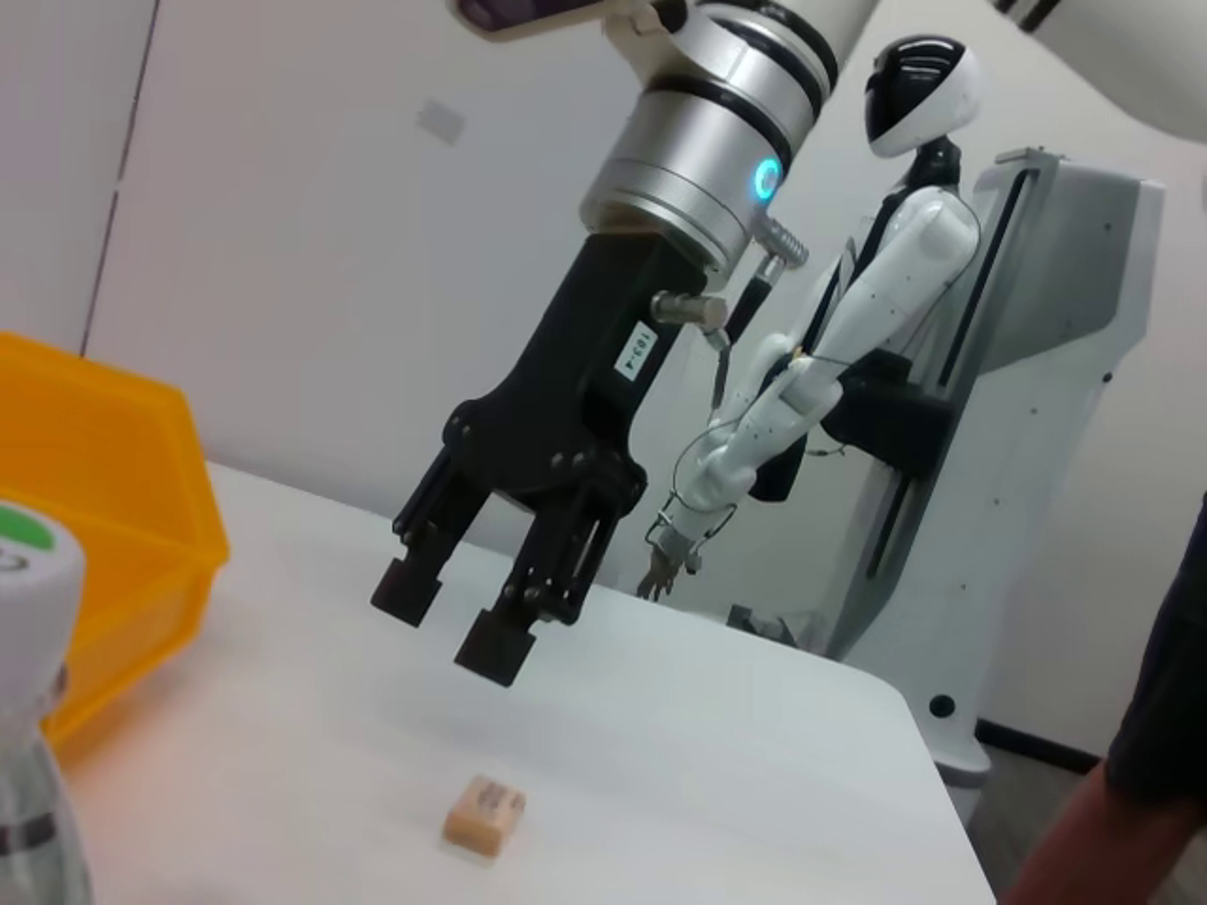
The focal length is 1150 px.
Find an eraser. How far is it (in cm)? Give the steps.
Position in the image: (483, 815)
Edges: (466, 850), (500, 782)
Size in the image = √((500 - 466)² + (850 - 782)²) = 76 px
Real size ≈ 2.8 cm
Distance = focal length · real size / size in the image = 1150 · 2.8 / 76 = 42.4 cm
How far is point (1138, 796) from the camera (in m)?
1.343
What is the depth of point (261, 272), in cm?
78.3
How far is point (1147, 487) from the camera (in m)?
2.824
